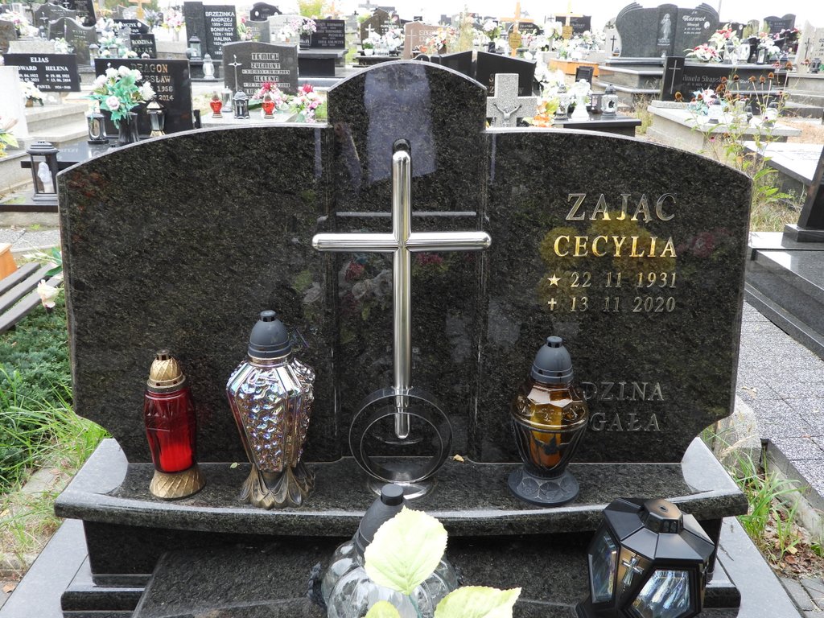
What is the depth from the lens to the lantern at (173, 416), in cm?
150.7
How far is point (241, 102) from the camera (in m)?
6.73
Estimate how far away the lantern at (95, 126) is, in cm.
550.0
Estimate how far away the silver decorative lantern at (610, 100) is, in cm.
530.0
